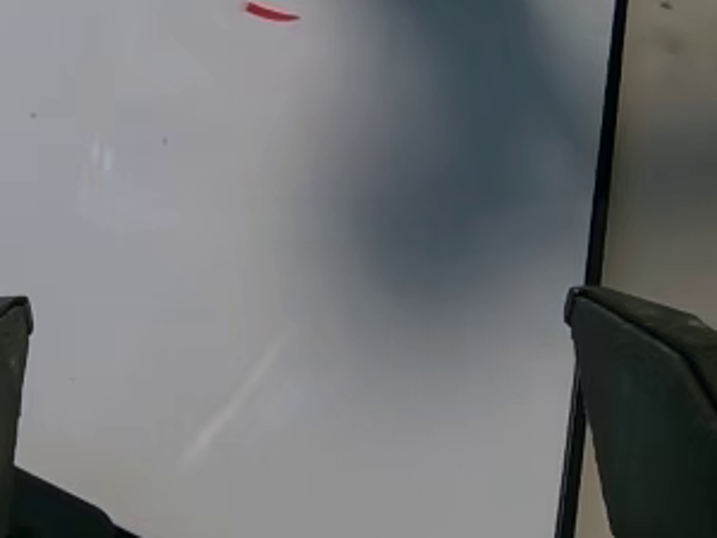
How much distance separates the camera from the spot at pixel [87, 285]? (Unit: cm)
8.9
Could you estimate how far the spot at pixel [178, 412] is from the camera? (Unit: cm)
9.0
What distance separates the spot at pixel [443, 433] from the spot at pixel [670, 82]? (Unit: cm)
9.7
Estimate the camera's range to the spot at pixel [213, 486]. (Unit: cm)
8.9
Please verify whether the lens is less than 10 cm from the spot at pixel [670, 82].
No
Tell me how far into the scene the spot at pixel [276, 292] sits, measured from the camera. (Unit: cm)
10.4
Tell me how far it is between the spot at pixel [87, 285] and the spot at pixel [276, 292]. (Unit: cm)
2.3
